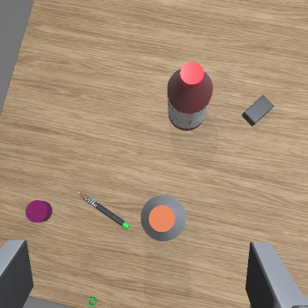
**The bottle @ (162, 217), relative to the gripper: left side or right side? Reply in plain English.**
Easy: right.

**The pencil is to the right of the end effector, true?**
No

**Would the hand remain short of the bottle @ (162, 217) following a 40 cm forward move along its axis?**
No

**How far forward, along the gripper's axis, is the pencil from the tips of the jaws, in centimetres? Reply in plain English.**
Looks like 38.3 cm.

